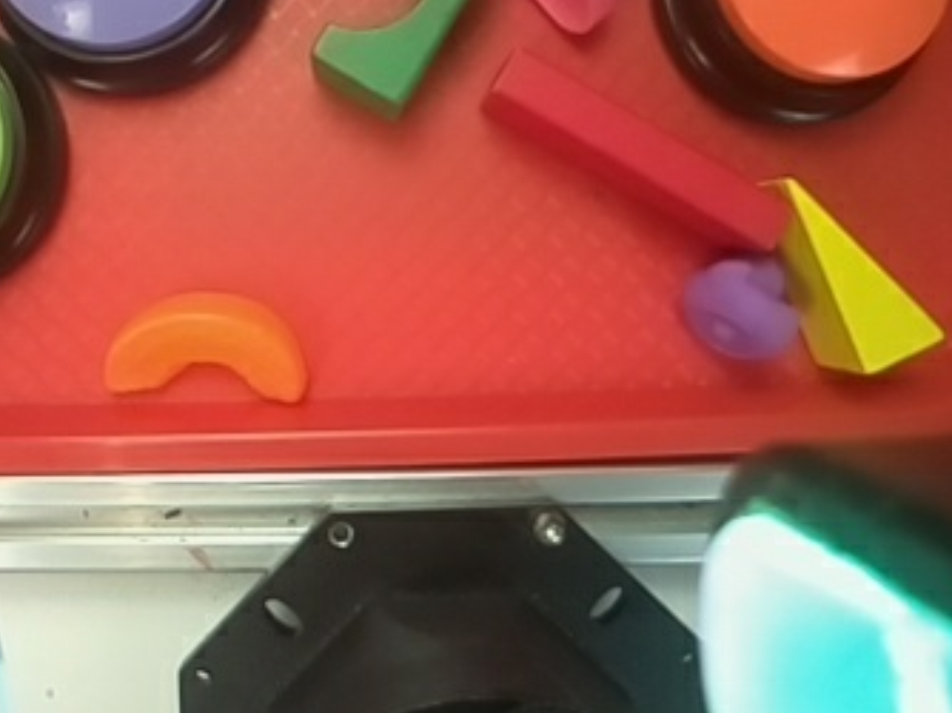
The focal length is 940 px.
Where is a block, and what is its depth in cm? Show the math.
Position in the image: (540, 104)
Opposite edges: (496, 77), (780, 240)
Apparent size = √((780 − 496)² + (240 − 77)²) = 327 px
Real size ≈ 9.5 cm
Distance = focal length × real size / apparent size = 940 × 9.5 / 327 = 27.3 cm
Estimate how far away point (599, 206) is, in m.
0.291
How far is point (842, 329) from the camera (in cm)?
26.2
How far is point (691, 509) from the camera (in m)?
0.280
